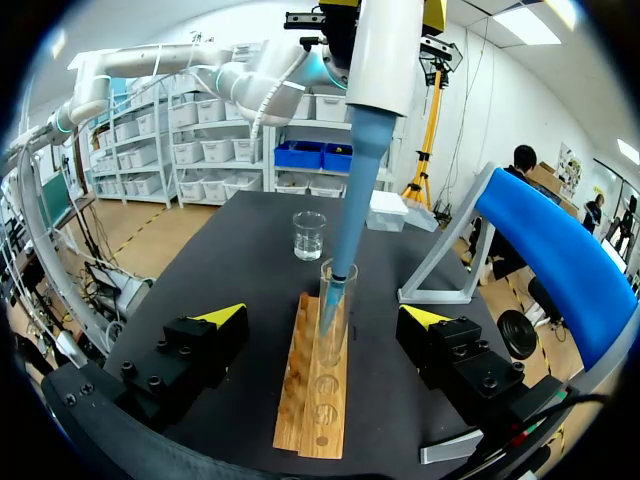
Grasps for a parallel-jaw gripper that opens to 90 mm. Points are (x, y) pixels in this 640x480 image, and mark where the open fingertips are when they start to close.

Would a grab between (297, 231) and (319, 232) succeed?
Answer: No

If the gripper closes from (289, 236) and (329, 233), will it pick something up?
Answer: Yes

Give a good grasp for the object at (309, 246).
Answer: [[288, 231], [329, 233]]

